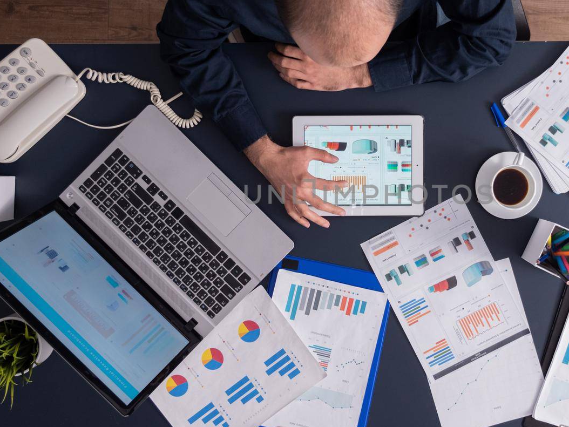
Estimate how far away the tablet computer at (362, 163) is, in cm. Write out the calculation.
Edge pixels: (292, 143), (423, 143)
Actual size across the line of sight ≈ 27.4 cm
Apparent size = 423 − 292 = 131 px
Focal length ≈ 570 px
Depth = focal length × actual size / apparent size = 570 × 27.4 / 131 = 119.2 cm
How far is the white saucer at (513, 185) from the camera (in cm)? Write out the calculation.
Edge pixels: (474, 185), (543, 185)
Actual size across the line of sight ≈ 13.9 cm
Apparent size = 543 − 474 = 69 px
Depth = focal length × actual size / apparent size = 570 × 13.9 / 69 = 114.8 cm
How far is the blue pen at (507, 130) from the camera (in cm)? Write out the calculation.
Edge pixels: (491, 102), (519, 152)
Actual size across the line of sight ≈ 11.9 cm
Apparent size = √((519 − 491)² + (152 − 102)²) = 57 px
Depth = focal length × actual size / apparent size = 570 × 11.9 / 57 = 119.0 cm
